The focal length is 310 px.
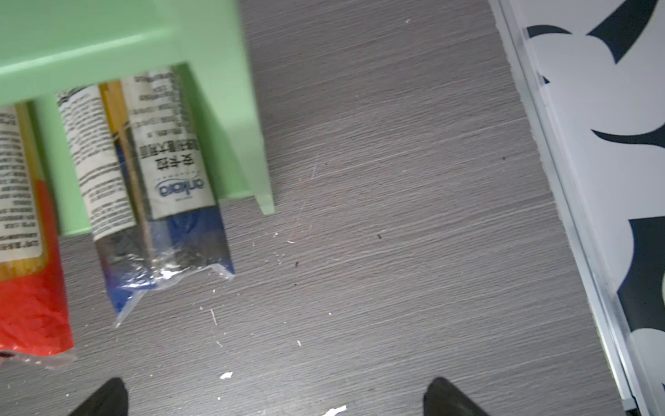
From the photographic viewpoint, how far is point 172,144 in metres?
0.174

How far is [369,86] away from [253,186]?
0.230 meters

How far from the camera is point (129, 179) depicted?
0.163 metres

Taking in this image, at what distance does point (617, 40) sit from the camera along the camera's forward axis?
35.6cm

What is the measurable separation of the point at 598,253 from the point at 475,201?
0.177m

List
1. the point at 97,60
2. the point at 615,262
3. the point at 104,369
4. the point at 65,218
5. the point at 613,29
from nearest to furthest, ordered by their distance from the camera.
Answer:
the point at 97,60 < the point at 65,218 < the point at 104,369 < the point at 613,29 < the point at 615,262

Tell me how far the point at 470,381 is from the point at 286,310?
7.72 inches

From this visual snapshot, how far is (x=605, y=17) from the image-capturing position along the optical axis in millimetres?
362

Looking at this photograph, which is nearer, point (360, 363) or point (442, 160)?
point (360, 363)

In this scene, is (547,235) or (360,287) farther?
(547,235)

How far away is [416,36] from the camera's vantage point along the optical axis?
1.239 feet

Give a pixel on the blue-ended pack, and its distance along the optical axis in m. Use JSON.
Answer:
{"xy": [164, 235], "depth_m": 0.165}

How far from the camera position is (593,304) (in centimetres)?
37.1

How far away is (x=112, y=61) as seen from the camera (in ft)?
0.189

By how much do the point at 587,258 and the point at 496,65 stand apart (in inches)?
9.32

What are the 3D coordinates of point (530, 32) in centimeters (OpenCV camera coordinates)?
(24.0, -20.6, 44.2)

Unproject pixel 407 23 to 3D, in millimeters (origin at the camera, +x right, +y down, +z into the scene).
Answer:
(81, -198, 378)

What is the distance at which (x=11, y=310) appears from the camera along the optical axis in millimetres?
142
